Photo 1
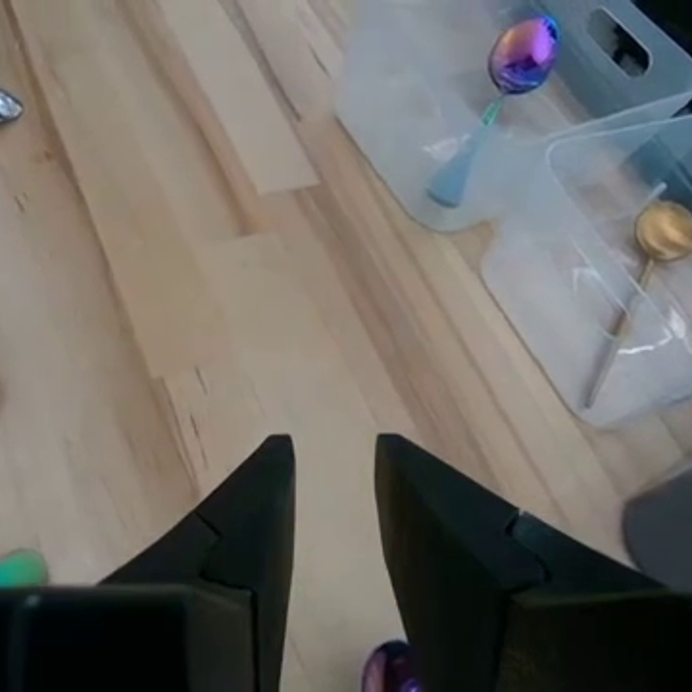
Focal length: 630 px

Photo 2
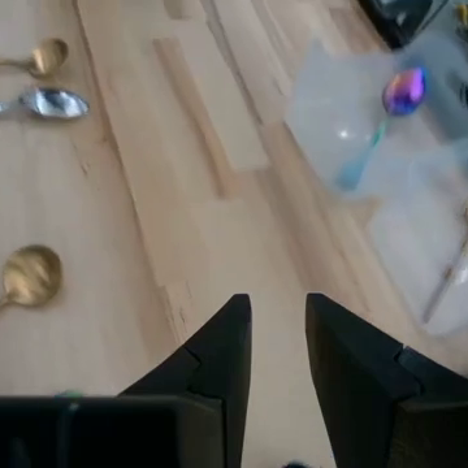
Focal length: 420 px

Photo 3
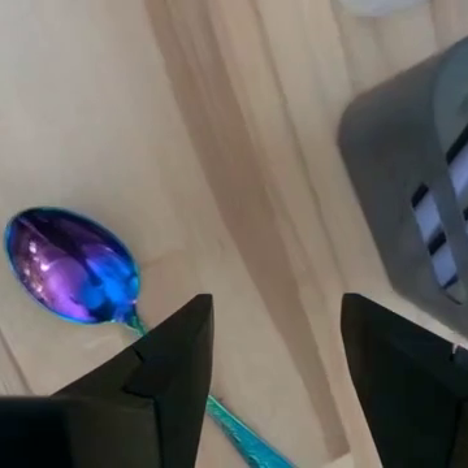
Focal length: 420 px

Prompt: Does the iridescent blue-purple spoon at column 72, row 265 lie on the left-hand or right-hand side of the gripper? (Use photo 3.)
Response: left

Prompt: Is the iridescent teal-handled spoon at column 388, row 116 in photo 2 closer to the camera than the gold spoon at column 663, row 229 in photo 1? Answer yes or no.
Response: no

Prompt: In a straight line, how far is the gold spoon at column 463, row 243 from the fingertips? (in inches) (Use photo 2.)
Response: approx. 14.9 inches

